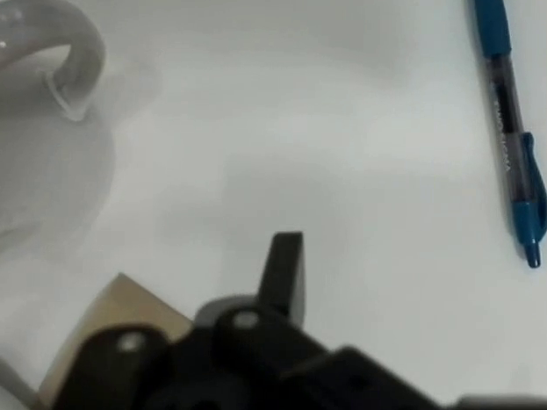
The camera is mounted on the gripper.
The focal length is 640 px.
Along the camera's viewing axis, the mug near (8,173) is 0.21 m out.
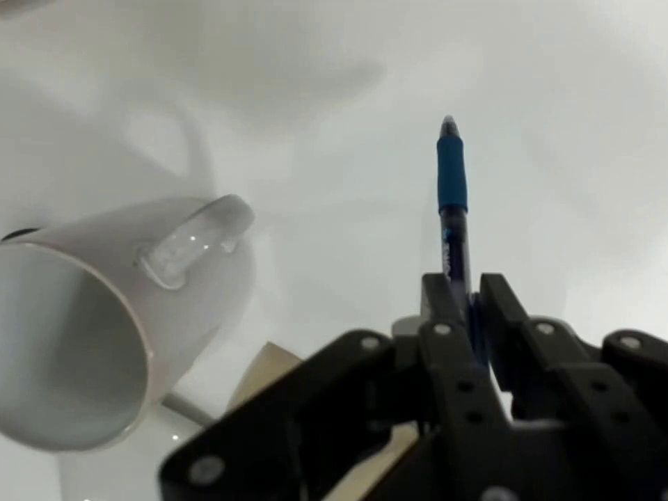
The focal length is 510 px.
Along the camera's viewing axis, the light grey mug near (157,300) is 0.20 m out.
